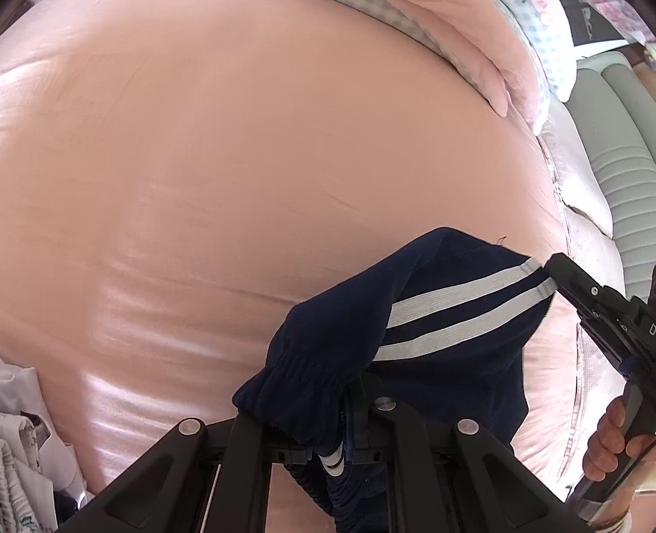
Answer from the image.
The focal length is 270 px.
Let me know whether the spot at 478,89 is farther from the camera than 30 centimetres. Reply YES or NO. Answer: YES.
Let me know whether the spot at 481,140 is farther from the camera than 10 centimetres. Reply YES or NO. Answer: YES.
Let me know whether the spot at 167,141 is farther from the camera than 7 centimetres. Reply YES or NO. Answer: YES.
Let me know whether the spot at 244,59 is farther from the camera than 10 centimetres. Reply YES or NO. Answer: YES.
Let me know whether the spot at 341,222 is farther from the camera than 10 centimetres. Reply YES or NO. Answer: YES.
